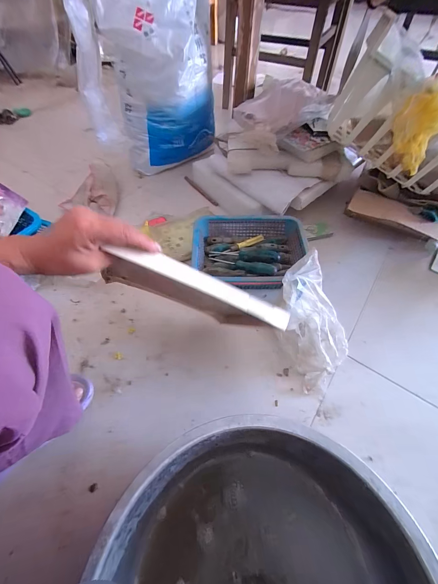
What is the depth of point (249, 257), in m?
0.626
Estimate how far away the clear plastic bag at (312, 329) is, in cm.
50.8
